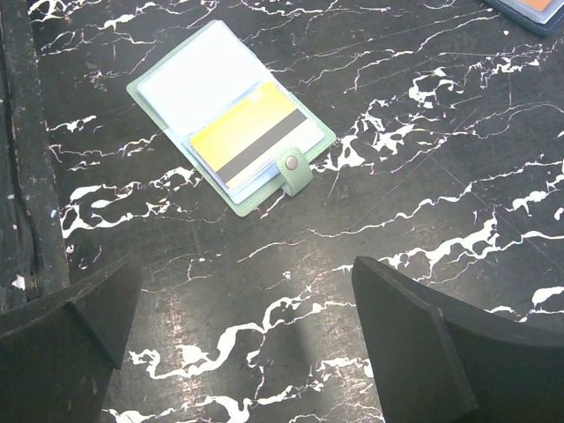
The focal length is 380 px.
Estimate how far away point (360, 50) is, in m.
0.336
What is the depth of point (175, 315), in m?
0.285
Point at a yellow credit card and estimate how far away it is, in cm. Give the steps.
Location: (264, 125)
Endpoints: (213, 171), (296, 107)
Span in the image = sqrt((296 - 213)**2 + (171 - 107)**2) = 105 px
True span ~ 8.6 cm
Depth = focal length * true span / span in the image = 380 * 8.6 / 105 = 31.1 cm
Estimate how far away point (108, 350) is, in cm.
11.4
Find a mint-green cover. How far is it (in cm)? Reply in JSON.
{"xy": [241, 209], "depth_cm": 29.7}
